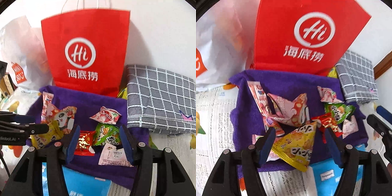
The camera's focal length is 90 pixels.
What's the z-distance of the yellow packet at (297, 145) from the camera in millimetres?
~124 mm

What's the z-distance of the point at (227, 114) from the camera in millimetres?
~164 mm

What's the z-distance of the red paper bag at (302, 38) from the camera in millimetres?
~159 mm

What's the z-distance of the purple cloth at (286, 81) from the camera in millimetres?
~235 mm

What's the z-distance of the point at (325, 152) from the camera in millimetres?
~164 mm

What's the z-distance of the point at (353, 144) from the camera in millimetres?
~178 mm

between the point at (267, 69) and the point at (368, 56) which is further from camera
The point at (368, 56)

